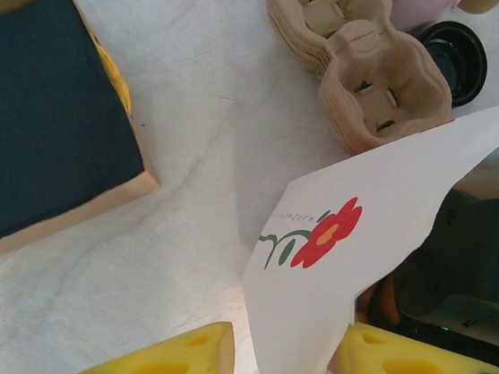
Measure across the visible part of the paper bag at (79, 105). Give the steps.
Actual span ≈ 19.7 cm
Edges: (79, 11), (79, 221)
Apparent span = 221 − 11 = 210 px
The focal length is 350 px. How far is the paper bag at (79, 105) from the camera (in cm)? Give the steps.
Depth = focal length × actual span / apparent span = 350 × 19.7 / 210 = 32.8 cm
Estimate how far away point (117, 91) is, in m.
0.332
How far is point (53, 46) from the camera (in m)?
0.323
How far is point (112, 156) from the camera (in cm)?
30.9
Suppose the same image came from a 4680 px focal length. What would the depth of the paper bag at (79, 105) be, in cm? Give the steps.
Depth = focal length × actual span / apparent span = 4680 × 19.7 / 210 = 439.0 cm
